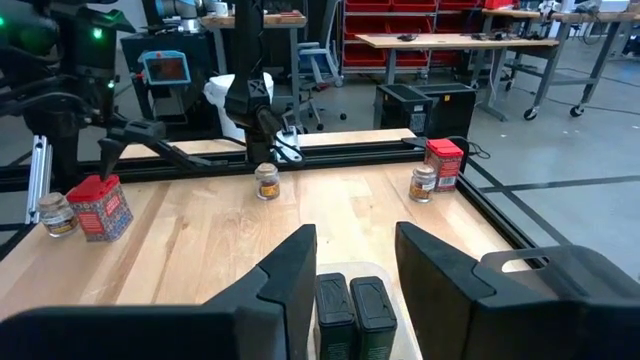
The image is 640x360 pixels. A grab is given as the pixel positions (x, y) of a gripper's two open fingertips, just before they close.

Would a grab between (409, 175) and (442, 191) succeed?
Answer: Yes

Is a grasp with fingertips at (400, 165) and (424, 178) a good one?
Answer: No

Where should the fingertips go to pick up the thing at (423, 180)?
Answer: [[408, 177], [436, 191]]

